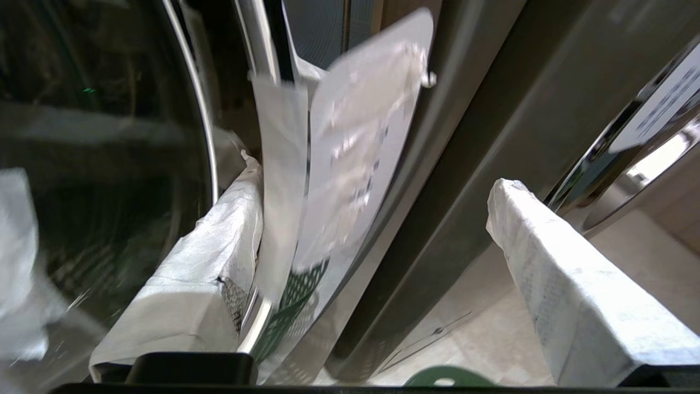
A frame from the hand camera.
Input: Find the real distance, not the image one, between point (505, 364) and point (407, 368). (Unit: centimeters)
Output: Somewhere around 21.4 cm.
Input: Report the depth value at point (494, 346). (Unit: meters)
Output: Maybe 0.747 m.
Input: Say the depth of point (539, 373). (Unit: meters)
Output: Roughly 0.731 m.
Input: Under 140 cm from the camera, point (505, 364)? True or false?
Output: True
